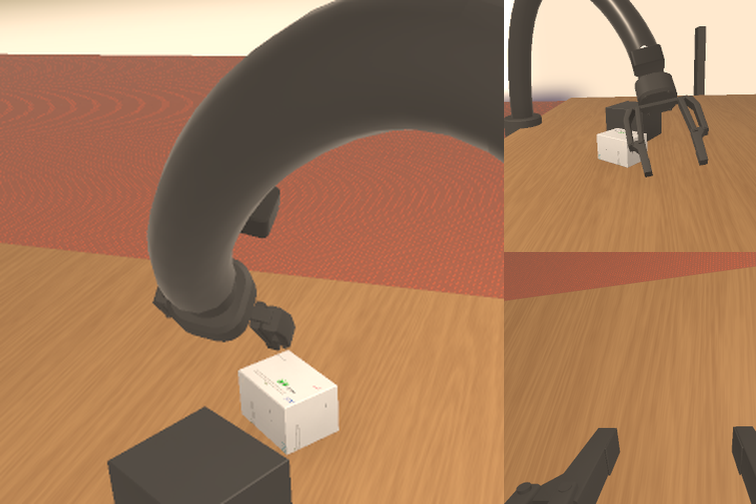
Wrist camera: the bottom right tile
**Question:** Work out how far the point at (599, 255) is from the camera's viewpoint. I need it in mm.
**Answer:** Estimated at 1565 mm.

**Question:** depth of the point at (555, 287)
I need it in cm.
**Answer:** I'd estimate 156.2 cm.

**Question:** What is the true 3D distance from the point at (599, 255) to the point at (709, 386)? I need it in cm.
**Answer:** It's about 162.5 cm.

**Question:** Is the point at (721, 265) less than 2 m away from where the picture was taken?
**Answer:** Yes.

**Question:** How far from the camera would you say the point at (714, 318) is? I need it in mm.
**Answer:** Around 180 mm.

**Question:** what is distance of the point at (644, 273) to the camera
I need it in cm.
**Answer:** Its depth is about 131.4 cm.

